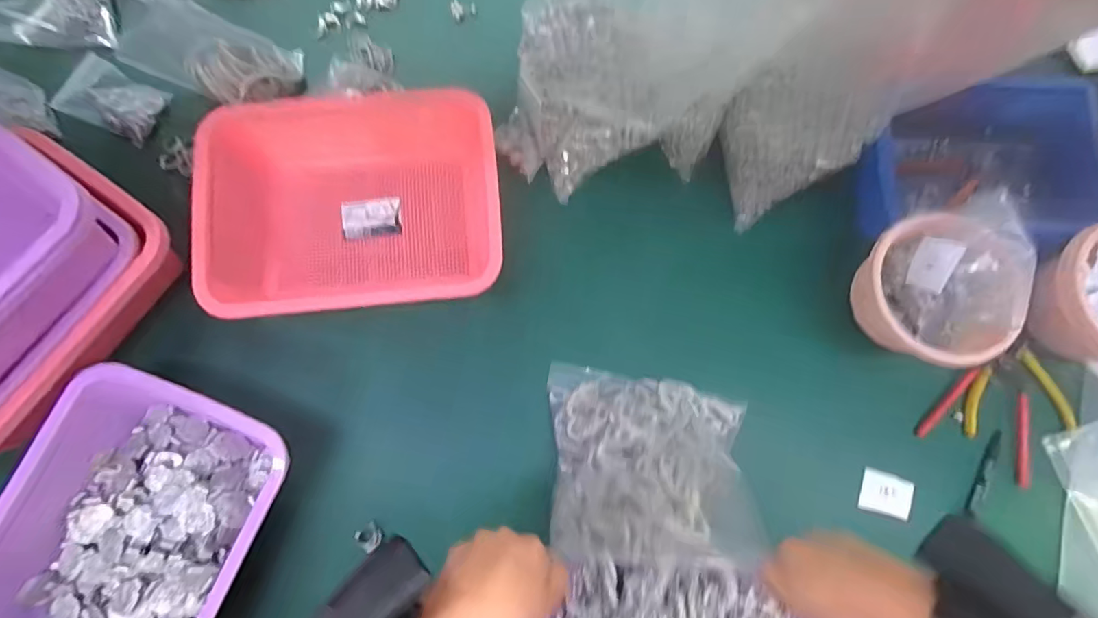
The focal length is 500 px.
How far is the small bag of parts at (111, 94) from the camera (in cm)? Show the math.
Opposite edges: (67, 78), (155, 124)
Real size ≈ 11.8 cm
Apparent size = √((155 − 67)² + (124 − 78)²) = 99 px
Distance = focal length × real size ÷ apparent size = 500 × 11.8 ÷ 99 = 59.6 cm
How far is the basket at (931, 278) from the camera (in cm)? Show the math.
Opposite edges: (851, 282), (1034, 280)
Real size ≈ 19.1 cm
Apparent size = √((1034 − 851)² + (282 − 280)²) = 183 px
Distance = focal length × real size ÷ apparent size = 500 × 19.1 ÷ 183 = 52.2 cm
